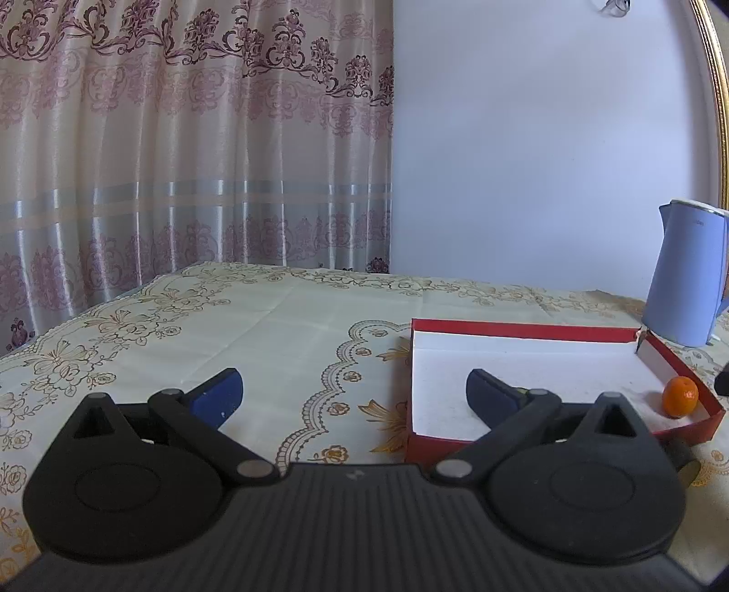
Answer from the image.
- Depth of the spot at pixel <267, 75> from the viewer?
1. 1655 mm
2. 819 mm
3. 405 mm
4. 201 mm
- 2
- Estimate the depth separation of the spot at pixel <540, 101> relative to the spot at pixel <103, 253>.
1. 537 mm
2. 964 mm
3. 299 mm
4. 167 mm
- 3
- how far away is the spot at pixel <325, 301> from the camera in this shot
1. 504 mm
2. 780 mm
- 1
